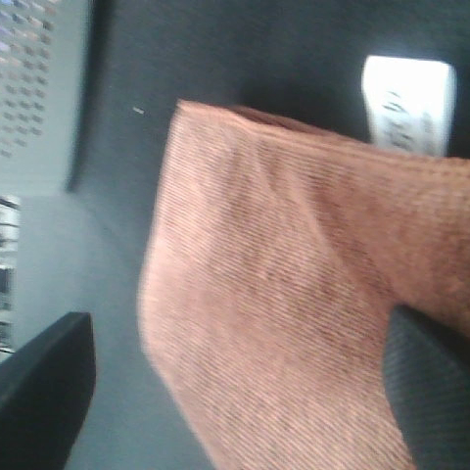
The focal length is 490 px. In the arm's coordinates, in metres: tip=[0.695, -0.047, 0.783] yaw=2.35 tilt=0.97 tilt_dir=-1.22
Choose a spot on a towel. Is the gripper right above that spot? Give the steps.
Towel: pixel (305, 295)
Spot straight below the gripper: (320, 328)
Offset right in the image ≈ -0.006 m
Offset up in the image ≈ 0.008 m
Image right, in the arm's axes = (cos(yaw), sin(yaw)) = (cos(2.35), sin(2.35)) = (-0.703, 0.711)
Image up, in the arm's axes = (-sin(yaw), cos(yaw)) = (-0.711, -0.703)
Move = offset right · image right + offset up · image up = -0.006 · (-0.703, 0.711) + 0.008 · (-0.711, -0.703) = (-0.001, -0.010) m
New position = tip + move = (0.695, -0.047) + (-0.001, -0.010) = (0.694, -0.057) m
Distance to move = √((-0.001)² + (-0.010)²) = 0.010 m
Lined up (within 0.02 m)? 0.010 < 0.02, so yes
